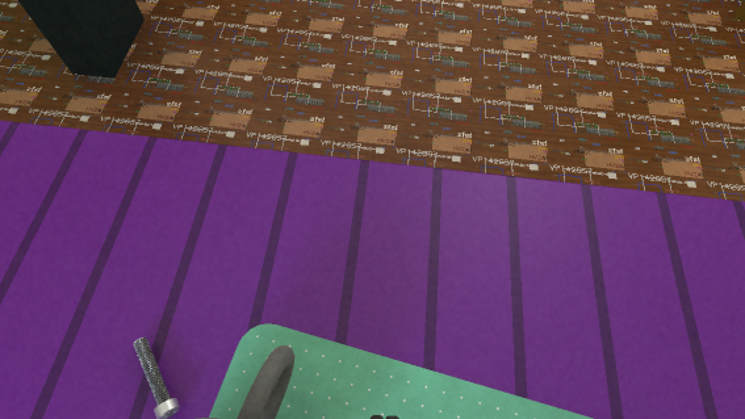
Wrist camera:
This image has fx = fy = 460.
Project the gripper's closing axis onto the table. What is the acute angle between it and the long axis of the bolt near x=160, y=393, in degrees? 57
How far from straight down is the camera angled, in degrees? 27
